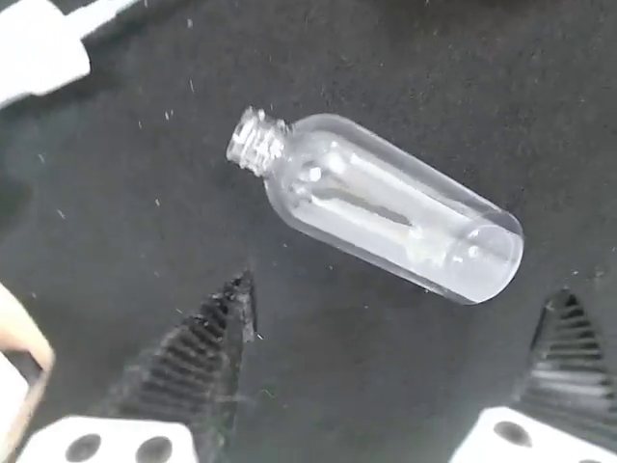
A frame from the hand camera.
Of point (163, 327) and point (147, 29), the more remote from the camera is point (163, 327).
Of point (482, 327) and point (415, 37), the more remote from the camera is point (482, 327).
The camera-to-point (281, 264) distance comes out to 19 centimetres.
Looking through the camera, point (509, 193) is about 20 centimetres away.
